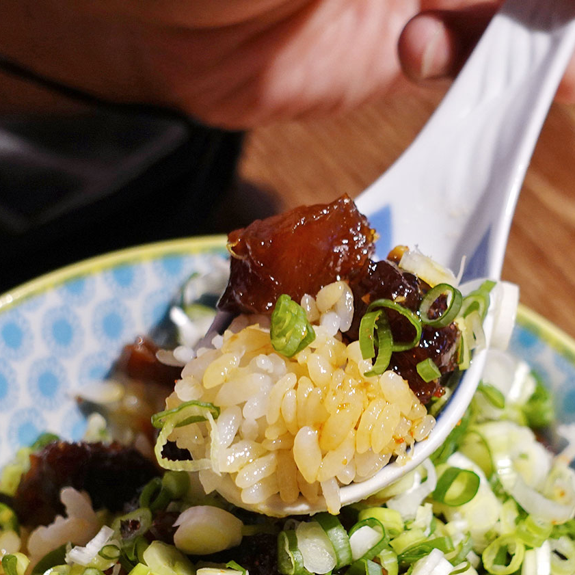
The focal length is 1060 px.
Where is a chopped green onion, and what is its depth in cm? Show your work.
Location: (186, 414)
Edges: (152, 421), (220, 409)
Apparent size = sqrt((220 - 152)^2 + (421 - 409)^2) = 69 px
Actual size: about 1.1 cm
Distance = focal length * actual size / apparent size = 1060 * 1.1 / 69 = 16.9 cm
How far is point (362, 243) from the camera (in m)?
0.177
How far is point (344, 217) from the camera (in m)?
0.176
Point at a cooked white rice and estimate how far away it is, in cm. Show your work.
Location: (295, 408)
Edges: (166, 405), (431, 418)
Apparent size = sqrt((431 - 166)^2 + (418 - 405)^2) = 265 px
Actual size: about 4.2 cm
Distance = focal length * actual size / apparent size = 1060 * 4.2 / 265 = 16.8 cm
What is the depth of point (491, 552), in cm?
19.6
